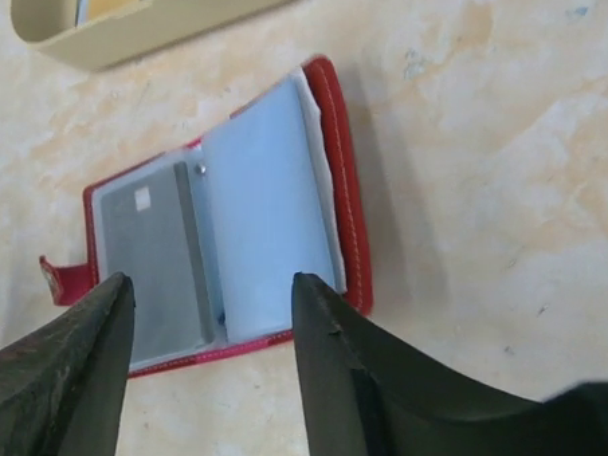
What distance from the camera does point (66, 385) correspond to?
8.1cm

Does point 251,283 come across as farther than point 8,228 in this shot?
No

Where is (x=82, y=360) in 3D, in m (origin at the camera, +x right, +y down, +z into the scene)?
(-0.036, 0.021, 0.091)

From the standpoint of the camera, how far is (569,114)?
0.208 m

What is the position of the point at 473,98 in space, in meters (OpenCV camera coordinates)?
(0.062, -0.048, 0.223)

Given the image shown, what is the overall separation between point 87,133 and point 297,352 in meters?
0.229

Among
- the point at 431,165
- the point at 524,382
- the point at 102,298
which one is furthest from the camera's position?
the point at 431,165

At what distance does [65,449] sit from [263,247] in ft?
0.508

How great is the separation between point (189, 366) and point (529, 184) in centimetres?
15.9

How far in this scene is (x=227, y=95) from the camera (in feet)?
0.902

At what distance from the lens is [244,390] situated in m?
0.247

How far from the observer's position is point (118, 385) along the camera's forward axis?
12.4 centimetres

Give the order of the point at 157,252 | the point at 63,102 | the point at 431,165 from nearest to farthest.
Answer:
the point at 431,165 → the point at 157,252 → the point at 63,102

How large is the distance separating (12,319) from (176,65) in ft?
0.574

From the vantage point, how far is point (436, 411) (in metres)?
0.066

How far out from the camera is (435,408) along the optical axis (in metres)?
0.067

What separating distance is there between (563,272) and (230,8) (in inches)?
6.91

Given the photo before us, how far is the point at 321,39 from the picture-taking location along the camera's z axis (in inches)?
10.10

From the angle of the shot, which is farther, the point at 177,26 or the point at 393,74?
the point at 177,26

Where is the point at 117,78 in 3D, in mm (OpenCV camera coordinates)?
(-105, -84, 312)

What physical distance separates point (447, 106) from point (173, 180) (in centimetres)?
12.3

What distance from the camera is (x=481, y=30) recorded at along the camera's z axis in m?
0.225

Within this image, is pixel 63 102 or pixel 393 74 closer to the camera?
pixel 393 74
